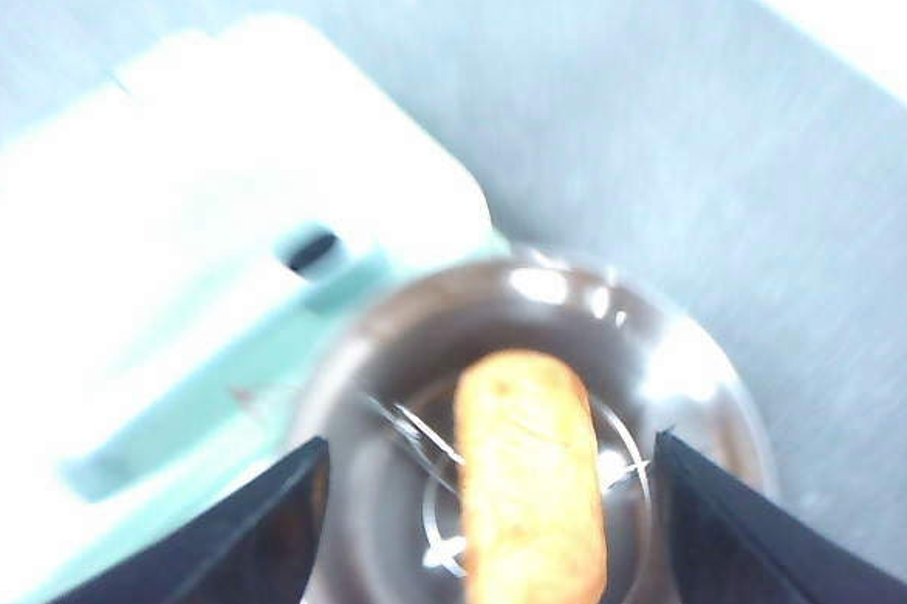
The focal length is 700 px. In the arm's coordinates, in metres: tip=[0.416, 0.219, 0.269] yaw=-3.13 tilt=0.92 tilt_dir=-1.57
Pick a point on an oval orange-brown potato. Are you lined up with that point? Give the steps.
Oval orange-brown potato: at (525, 493)
Going straight down, the gripper lands at: (481, 570)
Offset right in the image ≈ 0.013 m
Offset up in the image ≈ 0.022 m
Image right, in the arm's axes = (cos(yaw), sin(yaw)) = (cos(-3.13), sin(-3.13)) = (-1.000, -0.012)
Image up, in the arm's axes = (-sin(yaw), cos(yaw)) = (0.012, -1.000)
Move = offset right × image right + offset up × image up = 0.013 × (-1.000, -0.012) + 0.022 × (0.012, -1.000) = (-0.013, -0.022) m
Goal = tip + move = (0.416, 0.219) + (-0.013, -0.022) = (0.403, 0.197) m
Length of the move = √((-0.013)² + (-0.022)²) = 0.026 m
Lined up (within 0.02 m)? 0.026 ≥ 0.02, so no
